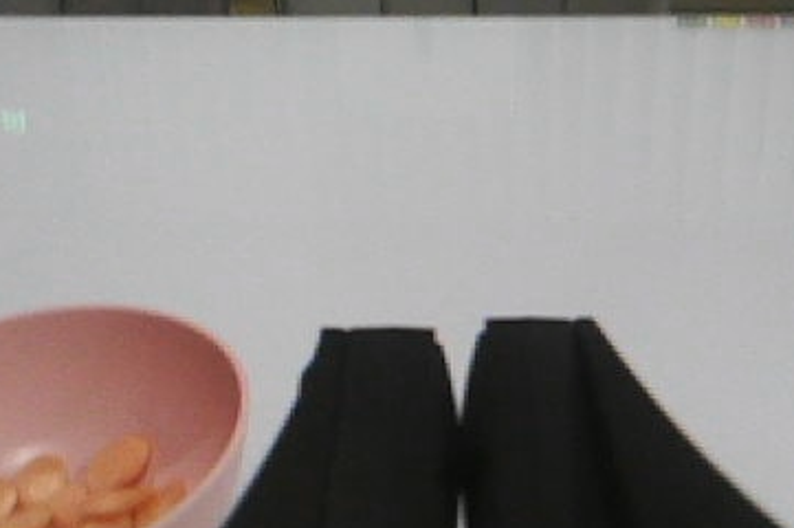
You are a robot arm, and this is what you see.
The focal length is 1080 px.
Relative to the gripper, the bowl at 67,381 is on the left.
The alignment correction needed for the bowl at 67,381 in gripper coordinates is 13 centimetres left and 15 centimetres down.
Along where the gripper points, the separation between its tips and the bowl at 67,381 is 22 centimetres.
